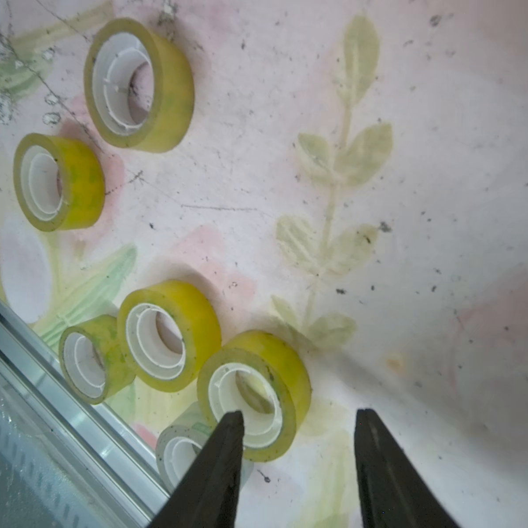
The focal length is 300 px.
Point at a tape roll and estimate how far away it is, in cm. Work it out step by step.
Position in the image: (128, 46)
Edges: (84, 77), (193, 92)
Size in the image = √((193 − 84)² + (92 − 77)²) = 110 px
Physical size ≈ 4.7 cm
Depth = focal length × physical size ÷ size in the image = 300 × 4.7 ÷ 110 = 12.8 cm
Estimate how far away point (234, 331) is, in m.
0.141
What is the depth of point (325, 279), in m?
0.119
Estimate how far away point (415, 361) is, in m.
0.111
